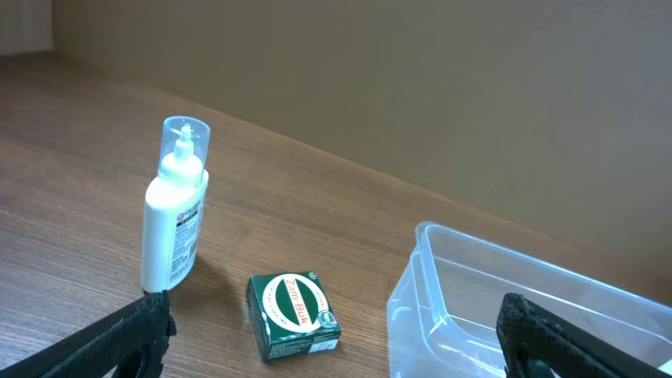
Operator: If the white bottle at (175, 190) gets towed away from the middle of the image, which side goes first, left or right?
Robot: Left.
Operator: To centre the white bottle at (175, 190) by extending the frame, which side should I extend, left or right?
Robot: Left.
